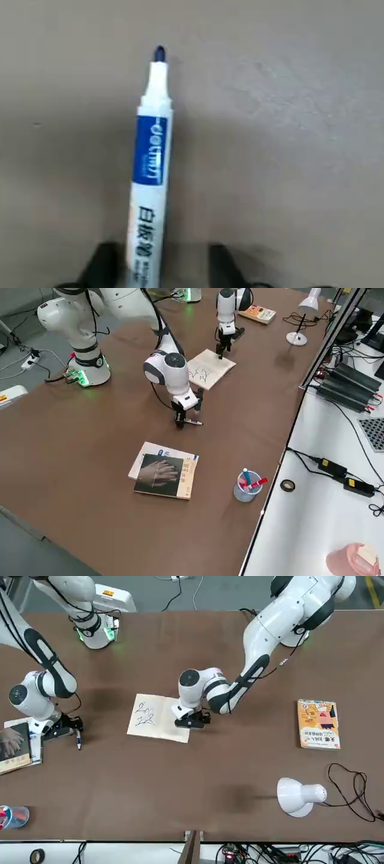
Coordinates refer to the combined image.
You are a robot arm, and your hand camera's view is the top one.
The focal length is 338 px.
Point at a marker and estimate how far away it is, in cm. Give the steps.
Pixel: (148, 187)
Opposite edges: (130, 198), (167, 200)
Size in pixels = √((167 - 130)² + (200 - 198)²) = 37 px
Actual size ≈ 1.5 cm
Depth = focal length · actual size / size in pixels = 338 · 1.5 / 37 = 13.7 cm
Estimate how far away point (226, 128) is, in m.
0.148
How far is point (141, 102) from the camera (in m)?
0.139
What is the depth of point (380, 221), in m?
0.145
